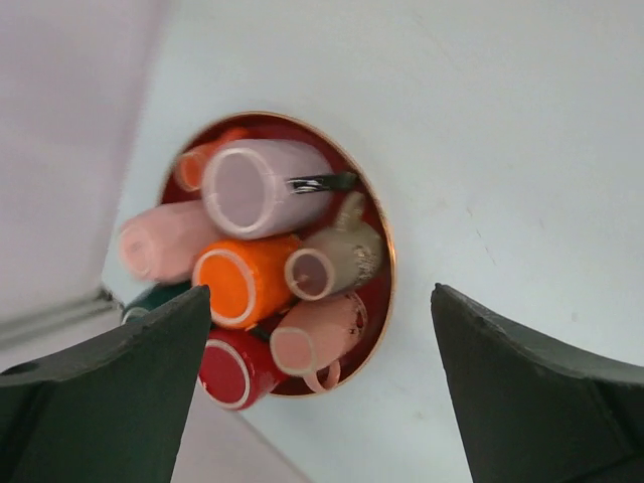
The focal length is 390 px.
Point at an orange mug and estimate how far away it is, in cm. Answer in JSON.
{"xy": [243, 271], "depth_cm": 33.6}
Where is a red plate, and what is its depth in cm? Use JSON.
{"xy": [265, 125], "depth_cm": 38.7}
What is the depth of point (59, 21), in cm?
37.0
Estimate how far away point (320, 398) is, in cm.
43.5
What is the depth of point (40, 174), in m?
0.435
